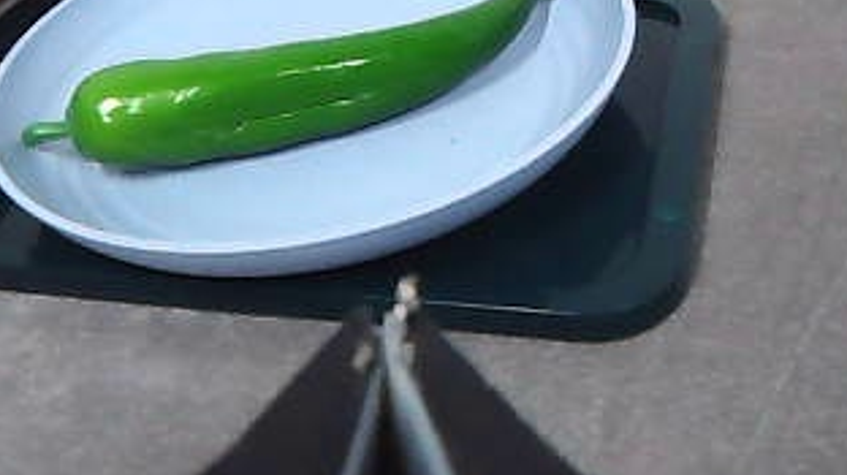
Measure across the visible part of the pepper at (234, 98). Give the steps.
Actual span ~ 15.5 cm
Edge pixels: (27, 146), (519, 34)
Span in pixels = sqrt((519 - 27)**2 + (146 - 34)**2) = 505 px
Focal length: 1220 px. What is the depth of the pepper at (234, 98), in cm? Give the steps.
Depth = focal length * actual span / span in pixels = 1220 * 15.5 / 505 = 37.4 cm
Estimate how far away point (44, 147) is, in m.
0.371
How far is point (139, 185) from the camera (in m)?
0.363
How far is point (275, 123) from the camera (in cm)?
35.8
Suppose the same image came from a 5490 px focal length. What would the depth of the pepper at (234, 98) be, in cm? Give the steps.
Depth = focal length * actual span / span in pixels = 5490 * 15.5 / 505 = 168.5 cm
